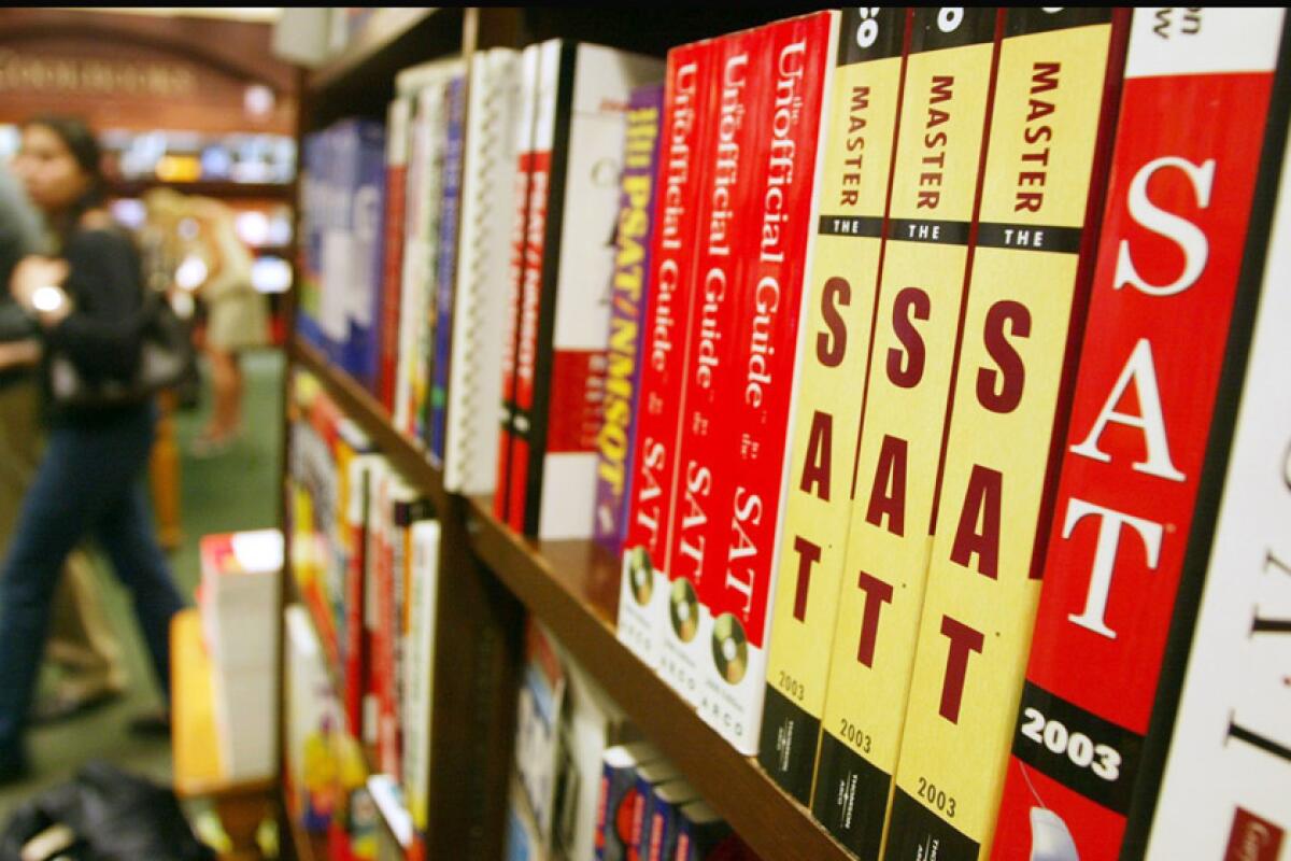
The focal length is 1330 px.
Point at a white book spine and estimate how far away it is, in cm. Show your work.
Pixel: (586, 248)
Edges: (559, 538), (598, 46)
Size in the image = sqrt((598 - 559)^2 + (538 - 46)^2) = 494 px
Physical size ≈ 26.4 cm
Depth = focal length * physical size / size in the image = 1330 * 26.4 / 494 = 71.1 cm
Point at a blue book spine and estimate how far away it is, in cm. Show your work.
Pixel: (626, 316)
Edges: (611, 552), (646, 88)
Size in the image = sqrt((646 - 611)^2 + (552 - 88)^2) = 465 px
Physical size ≈ 24.8 cm
Depth = focal length * physical size / size in the image = 1330 * 24.8 / 465 = 70.9 cm
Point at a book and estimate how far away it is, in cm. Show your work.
Pixel: (762, 373)
Edges: (725, 735), (803, 17)
Size in the image = sqrt((803 - 725)^2 + (735 - 17)^2) = 722 px
Physical size ≈ 29.5 cm
Depth = focal length * physical size / size in the image = 1330 * 29.5 / 722 = 54.3 cm
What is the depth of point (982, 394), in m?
0.46
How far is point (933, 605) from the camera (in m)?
0.47
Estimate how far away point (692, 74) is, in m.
0.60
